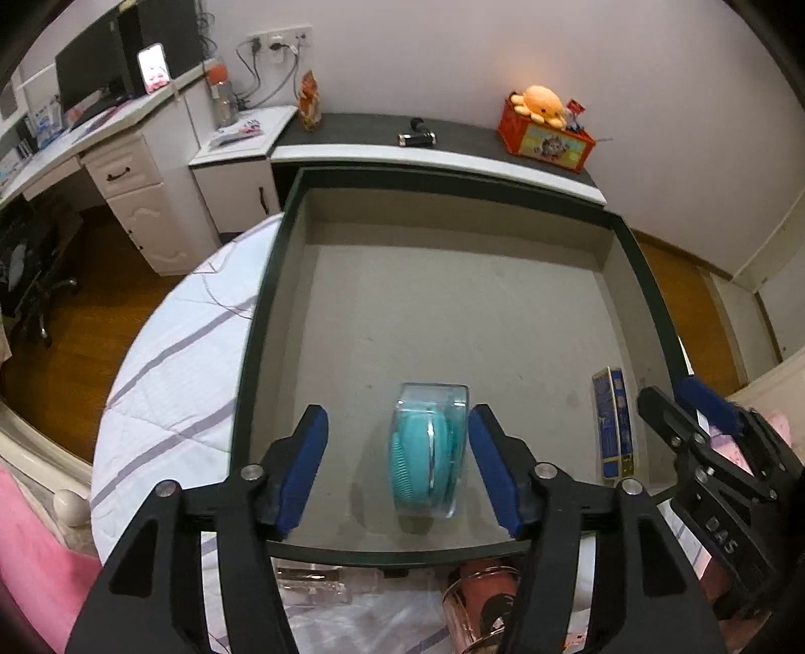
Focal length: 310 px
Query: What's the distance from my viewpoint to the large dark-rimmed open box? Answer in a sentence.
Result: The camera is 0.150 m from the large dark-rimmed open box.
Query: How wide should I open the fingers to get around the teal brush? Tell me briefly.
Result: Close to 0.031 m.
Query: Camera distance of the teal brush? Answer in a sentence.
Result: It's about 0.116 m away.
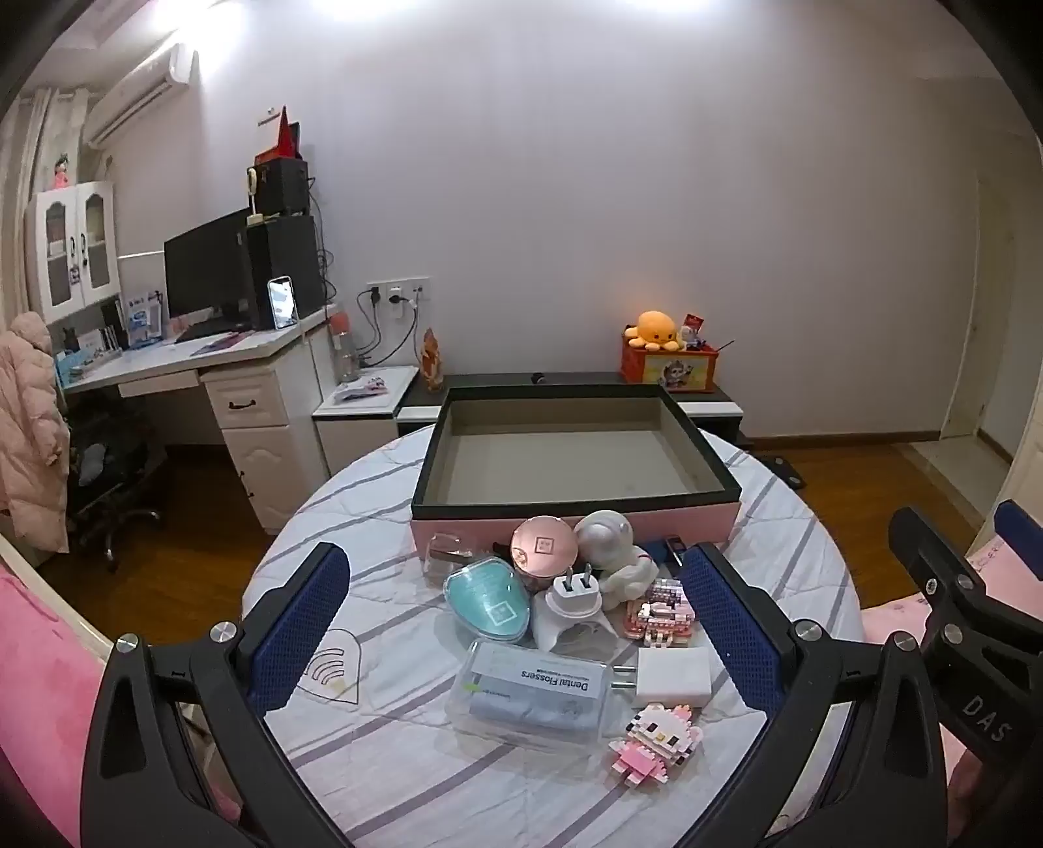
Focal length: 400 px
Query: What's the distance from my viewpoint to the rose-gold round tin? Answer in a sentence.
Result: The camera is 0.263 m from the rose-gold round tin.
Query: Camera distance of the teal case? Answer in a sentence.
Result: It's about 0.255 m away.
